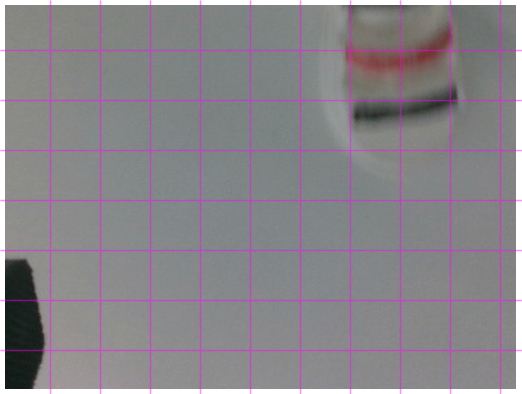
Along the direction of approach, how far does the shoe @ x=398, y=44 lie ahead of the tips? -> approximately 151 mm
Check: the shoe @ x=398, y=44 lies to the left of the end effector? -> no
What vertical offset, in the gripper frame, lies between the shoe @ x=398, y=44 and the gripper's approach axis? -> up: 13 mm
